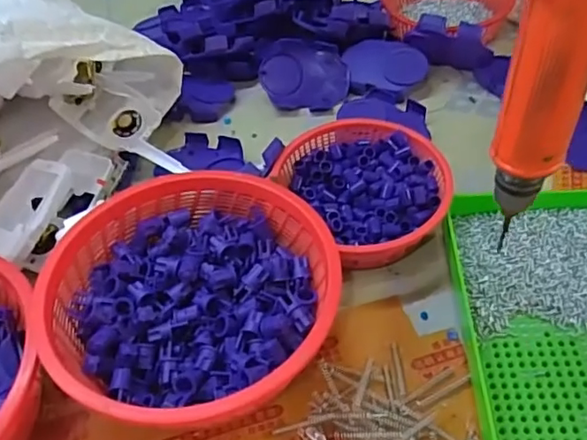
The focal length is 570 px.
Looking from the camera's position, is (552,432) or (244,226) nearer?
(552,432)

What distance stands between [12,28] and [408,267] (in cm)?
33.7

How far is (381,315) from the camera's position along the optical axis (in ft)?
1.354

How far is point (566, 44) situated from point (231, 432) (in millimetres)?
287

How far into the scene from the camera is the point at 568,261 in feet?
1.315

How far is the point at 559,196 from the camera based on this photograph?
437mm

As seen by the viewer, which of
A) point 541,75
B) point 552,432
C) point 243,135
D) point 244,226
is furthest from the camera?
point 243,135

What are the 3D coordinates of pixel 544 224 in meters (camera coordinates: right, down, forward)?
(0.185, 0.004, 0.423)

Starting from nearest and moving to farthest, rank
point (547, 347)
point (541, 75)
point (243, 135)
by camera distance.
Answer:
point (541, 75), point (547, 347), point (243, 135)

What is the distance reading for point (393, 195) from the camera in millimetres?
436

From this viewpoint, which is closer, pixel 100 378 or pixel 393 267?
pixel 100 378

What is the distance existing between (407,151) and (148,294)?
229 millimetres

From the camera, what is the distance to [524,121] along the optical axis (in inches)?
10.09

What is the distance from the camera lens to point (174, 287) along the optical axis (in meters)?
0.385

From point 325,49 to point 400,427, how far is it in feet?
1.185

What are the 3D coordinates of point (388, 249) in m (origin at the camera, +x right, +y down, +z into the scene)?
(0.069, 0.022, 0.417)

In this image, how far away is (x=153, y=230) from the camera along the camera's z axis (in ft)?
1.334

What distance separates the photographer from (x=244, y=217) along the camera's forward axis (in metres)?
0.417

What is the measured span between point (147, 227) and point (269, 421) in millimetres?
157

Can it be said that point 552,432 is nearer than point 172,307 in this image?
Yes

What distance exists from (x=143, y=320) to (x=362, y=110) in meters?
0.277

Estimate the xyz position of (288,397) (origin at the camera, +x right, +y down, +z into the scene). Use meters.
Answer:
(-0.003, 0.116, 0.377)

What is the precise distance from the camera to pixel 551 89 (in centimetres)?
23.8
